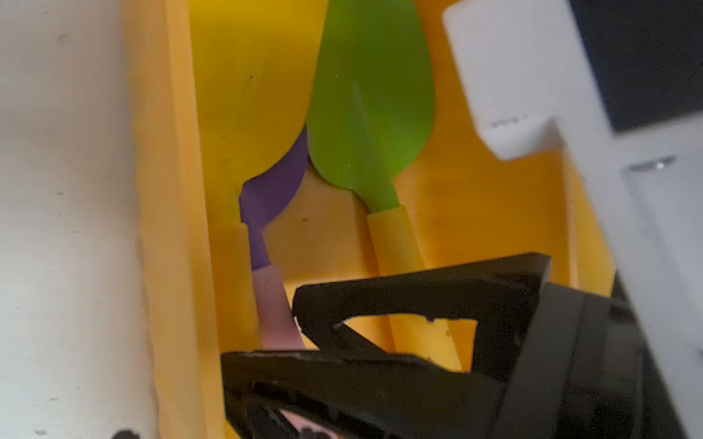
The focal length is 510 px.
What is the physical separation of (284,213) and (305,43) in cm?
6.3

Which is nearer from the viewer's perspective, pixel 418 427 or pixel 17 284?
pixel 418 427

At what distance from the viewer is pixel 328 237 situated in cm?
21.9

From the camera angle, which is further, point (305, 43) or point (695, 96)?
point (305, 43)

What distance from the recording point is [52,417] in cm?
15.0

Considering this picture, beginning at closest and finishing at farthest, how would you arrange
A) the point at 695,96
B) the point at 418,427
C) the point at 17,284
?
1. the point at 695,96
2. the point at 418,427
3. the point at 17,284

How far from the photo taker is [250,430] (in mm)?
143

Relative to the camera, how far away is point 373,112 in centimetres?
21.9

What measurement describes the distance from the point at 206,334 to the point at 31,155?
0.082m

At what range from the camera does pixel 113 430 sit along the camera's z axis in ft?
0.538

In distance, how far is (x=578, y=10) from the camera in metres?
0.090

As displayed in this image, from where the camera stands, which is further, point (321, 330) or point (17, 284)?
point (321, 330)

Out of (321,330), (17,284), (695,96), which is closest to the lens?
(695,96)

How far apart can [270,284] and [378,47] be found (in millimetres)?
100

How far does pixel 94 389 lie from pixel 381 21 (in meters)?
0.167

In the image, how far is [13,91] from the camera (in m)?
0.136

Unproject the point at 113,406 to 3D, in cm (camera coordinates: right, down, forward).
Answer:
(-8.0, 5.9, 16.4)

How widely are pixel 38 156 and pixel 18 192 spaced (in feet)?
0.040

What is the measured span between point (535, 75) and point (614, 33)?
1.2cm

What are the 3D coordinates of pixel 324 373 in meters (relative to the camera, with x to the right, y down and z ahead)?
(-0.008, 0.034, 0.128)

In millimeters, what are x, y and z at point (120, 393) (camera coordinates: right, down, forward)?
(-78, 55, 165)

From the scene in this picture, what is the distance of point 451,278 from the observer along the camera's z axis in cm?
16.4

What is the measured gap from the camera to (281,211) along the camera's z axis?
0.653ft
